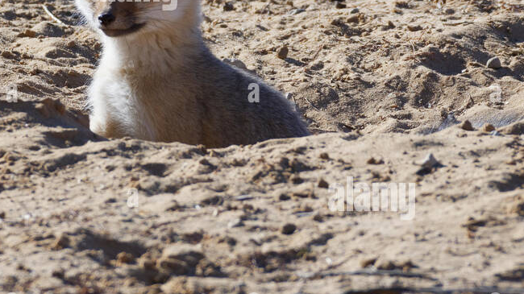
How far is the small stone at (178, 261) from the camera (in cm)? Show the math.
Opposite edges: (158, 258), (204, 258)
Real size: about 15.2 cm
Apparent size = 204 - 158 = 46 px
Focal length: about 1050 px
Distance = focal length * real size / apparent size = 1050 * 15.2 / 46 = 347.0 cm
